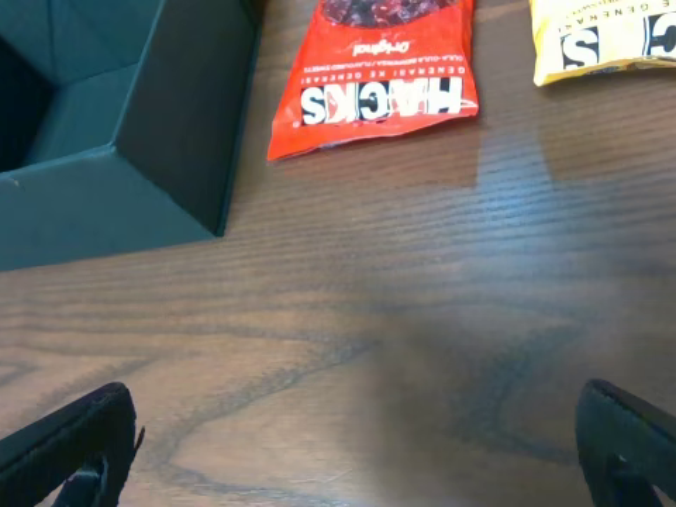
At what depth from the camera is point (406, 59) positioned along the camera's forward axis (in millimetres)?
233

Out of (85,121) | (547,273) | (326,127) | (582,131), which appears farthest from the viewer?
(85,121)

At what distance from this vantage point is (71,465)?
8.0cm

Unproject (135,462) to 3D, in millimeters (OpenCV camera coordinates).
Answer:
(-92, 95, 208)

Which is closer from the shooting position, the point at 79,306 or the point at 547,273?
the point at 547,273

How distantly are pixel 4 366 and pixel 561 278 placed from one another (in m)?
0.30

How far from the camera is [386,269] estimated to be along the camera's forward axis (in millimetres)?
209

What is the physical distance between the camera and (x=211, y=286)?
0.785ft

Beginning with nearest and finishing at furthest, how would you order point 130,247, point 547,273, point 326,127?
point 547,273, point 326,127, point 130,247

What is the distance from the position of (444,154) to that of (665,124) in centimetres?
9.6

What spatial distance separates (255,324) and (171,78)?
0.13m

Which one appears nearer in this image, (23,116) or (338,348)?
(338,348)

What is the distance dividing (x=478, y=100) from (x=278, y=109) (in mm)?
110

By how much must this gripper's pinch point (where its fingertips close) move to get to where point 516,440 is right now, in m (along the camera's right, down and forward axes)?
(0.062, 0.032, 0.066)

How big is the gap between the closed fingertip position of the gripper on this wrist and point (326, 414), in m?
0.10

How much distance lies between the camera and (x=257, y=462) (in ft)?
0.62

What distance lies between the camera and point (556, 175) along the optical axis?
20.1cm

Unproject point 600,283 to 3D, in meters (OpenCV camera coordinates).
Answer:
(0.102, 0.012, 0.174)

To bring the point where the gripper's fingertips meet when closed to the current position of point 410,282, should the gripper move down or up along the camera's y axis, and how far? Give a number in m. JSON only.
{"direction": "up", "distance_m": 0.022}

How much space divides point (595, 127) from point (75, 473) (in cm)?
22.8

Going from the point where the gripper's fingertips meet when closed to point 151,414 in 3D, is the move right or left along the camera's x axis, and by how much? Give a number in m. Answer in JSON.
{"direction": "left", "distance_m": 0.090}

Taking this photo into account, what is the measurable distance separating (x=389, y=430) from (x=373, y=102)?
0.16 m

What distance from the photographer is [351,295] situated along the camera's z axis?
20.9 centimetres

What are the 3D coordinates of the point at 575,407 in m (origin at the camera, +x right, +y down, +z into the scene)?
(0.084, 0.055, 0.159)

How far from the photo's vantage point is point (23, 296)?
285 millimetres

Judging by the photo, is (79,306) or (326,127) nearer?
(326,127)

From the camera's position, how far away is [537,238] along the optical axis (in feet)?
0.63
